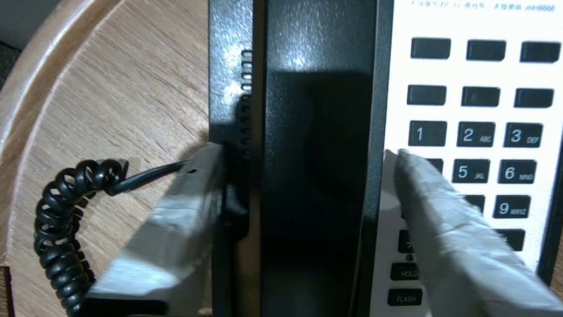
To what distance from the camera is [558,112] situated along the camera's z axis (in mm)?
144

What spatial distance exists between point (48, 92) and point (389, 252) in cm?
18.2

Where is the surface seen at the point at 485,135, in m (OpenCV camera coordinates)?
(0.083, -0.009, 0.145)

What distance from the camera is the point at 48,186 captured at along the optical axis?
0.163m

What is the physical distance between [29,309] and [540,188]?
0.250 m

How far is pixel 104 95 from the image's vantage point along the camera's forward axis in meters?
0.180

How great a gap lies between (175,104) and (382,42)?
0.342 feet

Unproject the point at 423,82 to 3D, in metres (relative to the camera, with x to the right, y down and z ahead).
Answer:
(0.056, -0.030, 0.142)

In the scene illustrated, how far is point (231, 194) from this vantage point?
11.1cm

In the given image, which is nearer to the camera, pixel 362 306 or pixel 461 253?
pixel 461 253

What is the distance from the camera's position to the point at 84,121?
7.08 inches

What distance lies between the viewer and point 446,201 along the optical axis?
0.083 metres

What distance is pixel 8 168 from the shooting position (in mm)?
172

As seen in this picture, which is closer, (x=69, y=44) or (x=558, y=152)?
(x=558, y=152)

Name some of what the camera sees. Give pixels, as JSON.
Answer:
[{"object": "phone handset", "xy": [317, 137]}]

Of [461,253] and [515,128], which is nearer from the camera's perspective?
[461,253]

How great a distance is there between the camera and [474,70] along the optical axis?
14.1 cm

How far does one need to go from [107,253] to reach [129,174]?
0.043m
